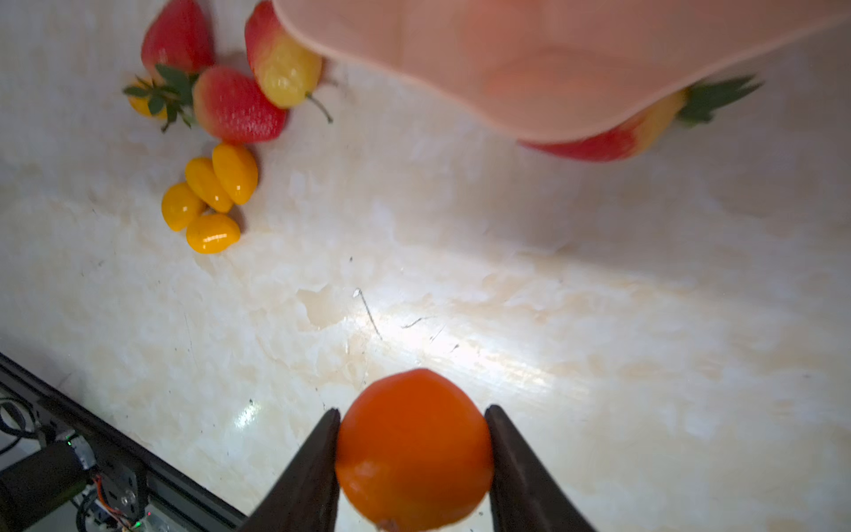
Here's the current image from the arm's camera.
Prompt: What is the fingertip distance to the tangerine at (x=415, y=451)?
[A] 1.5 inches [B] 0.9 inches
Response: [B] 0.9 inches

